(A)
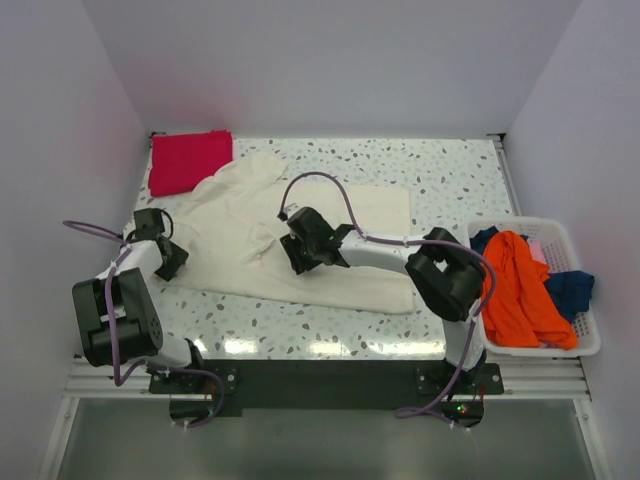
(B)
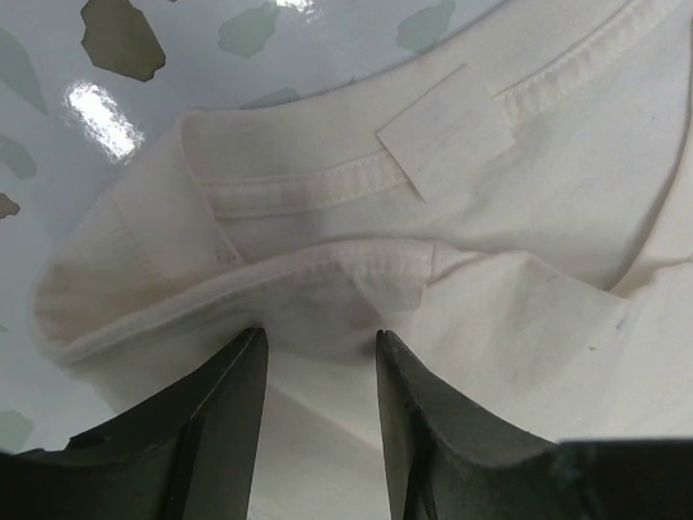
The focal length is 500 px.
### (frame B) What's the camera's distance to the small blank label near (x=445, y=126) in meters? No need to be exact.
0.14

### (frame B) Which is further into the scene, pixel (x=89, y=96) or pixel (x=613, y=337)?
pixel (x=613, y=337)

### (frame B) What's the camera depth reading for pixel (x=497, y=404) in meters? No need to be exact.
0.17

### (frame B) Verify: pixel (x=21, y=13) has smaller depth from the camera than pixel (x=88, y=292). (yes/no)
yes

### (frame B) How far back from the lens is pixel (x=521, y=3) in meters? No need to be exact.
0.13

